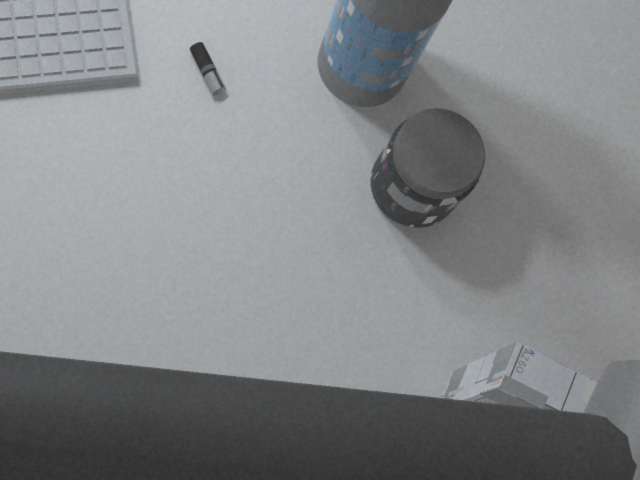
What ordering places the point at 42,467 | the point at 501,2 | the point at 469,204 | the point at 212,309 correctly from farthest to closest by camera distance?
the point at 501,2, the point at 469,204, the point at 212,309, the point at 42,467

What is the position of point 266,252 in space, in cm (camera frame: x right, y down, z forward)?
(-4.8, 1.1, 89.1)

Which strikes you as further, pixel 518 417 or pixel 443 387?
pixel 443 387

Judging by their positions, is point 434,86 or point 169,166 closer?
point 169,166

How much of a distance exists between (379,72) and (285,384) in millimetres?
517

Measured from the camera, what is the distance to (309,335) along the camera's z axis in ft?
2.88

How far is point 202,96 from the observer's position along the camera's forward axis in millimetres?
920

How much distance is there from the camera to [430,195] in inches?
32.81

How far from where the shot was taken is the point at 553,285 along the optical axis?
92.6 cm

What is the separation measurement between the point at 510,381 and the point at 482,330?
0.618 feet

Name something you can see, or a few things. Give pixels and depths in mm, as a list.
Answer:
- jar [427, 167]: 831 mm

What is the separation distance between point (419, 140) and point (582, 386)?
246 mm

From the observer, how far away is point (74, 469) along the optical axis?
356mm

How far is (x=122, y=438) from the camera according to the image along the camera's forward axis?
0.36 m

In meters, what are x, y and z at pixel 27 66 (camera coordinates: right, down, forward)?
(-0.260, -0.154, 0.883)

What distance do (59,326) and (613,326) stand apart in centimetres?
50.1

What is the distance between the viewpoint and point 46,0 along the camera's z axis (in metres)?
0.90

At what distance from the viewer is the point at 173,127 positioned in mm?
908
